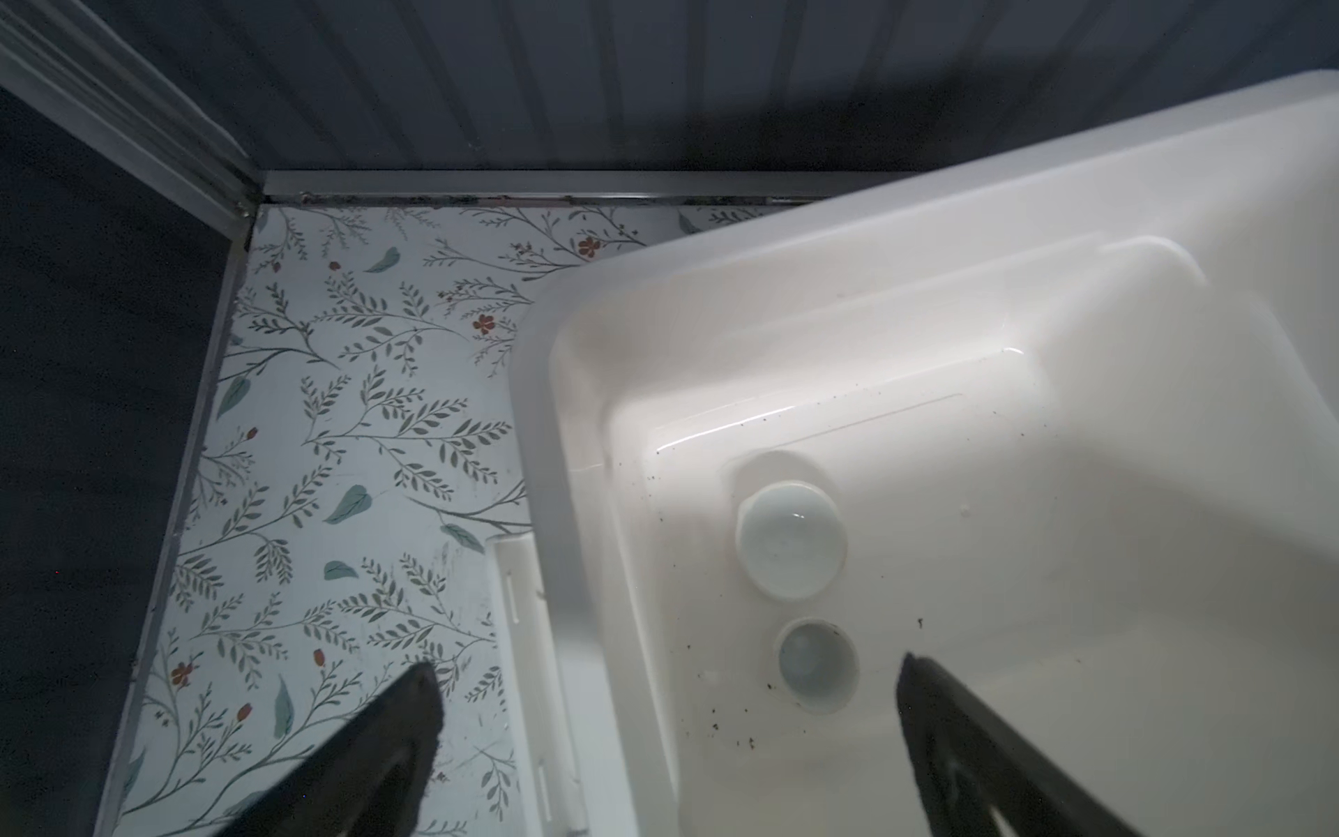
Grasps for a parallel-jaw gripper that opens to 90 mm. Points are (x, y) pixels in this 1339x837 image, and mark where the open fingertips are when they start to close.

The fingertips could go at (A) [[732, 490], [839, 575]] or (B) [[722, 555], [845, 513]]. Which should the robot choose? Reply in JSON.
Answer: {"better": "B", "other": "blocked"}

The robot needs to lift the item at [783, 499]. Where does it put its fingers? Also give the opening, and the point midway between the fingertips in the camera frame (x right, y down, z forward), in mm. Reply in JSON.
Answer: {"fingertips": [[729, 571], [842, 510]], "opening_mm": 80, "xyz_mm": [72, 71, 294]}

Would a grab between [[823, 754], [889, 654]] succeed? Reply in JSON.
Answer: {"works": false, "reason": "slips"}

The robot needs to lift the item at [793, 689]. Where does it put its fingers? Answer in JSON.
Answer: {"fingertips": [[769, 699], [836, 605]]}

